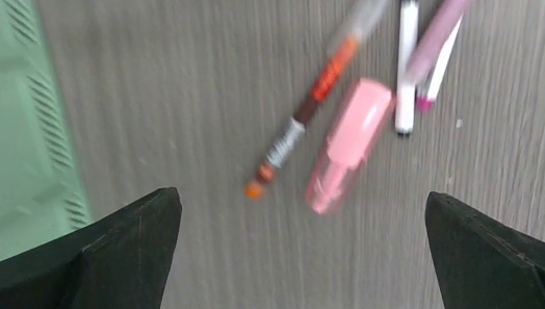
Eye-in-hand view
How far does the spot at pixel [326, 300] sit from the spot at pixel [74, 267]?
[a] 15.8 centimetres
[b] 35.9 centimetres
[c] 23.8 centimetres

c

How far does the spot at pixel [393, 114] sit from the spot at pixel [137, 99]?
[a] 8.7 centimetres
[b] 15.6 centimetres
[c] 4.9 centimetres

b

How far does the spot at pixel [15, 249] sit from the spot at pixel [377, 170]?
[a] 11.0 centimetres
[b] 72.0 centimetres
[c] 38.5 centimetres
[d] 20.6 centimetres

d

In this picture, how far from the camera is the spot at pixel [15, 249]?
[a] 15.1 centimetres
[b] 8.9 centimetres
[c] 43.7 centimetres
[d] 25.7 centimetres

d

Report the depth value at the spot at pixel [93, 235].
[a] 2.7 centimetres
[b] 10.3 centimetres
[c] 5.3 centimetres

b

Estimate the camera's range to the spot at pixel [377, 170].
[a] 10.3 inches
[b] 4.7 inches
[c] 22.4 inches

a

